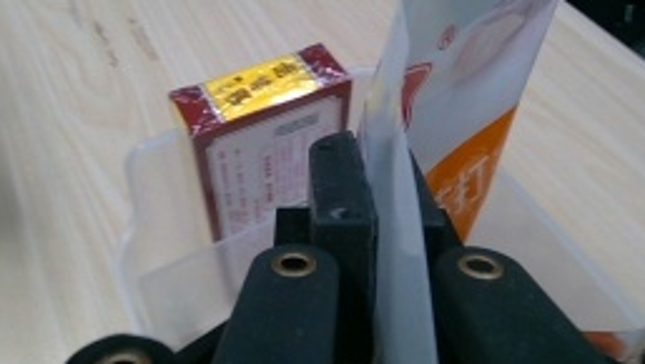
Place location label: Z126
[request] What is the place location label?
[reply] The place location label is Z126.
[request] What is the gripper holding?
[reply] It is holding a flat white and orange packet.
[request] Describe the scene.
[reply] A black gripper is over a translucent plastic container on a light wood-grain surface. A boxed item with a yellow and dark red top stands in the container. A white and orange packet is between the gripper's jaws.
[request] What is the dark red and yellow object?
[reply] A small box with printed text
[request] What is the distance between the camera and the bin at pixel (156, 274)? I need it in m. A rough figure will do. Reply in plain English.
[reply] The bin at pixel (156, 274) sits about 0.22 metres away.
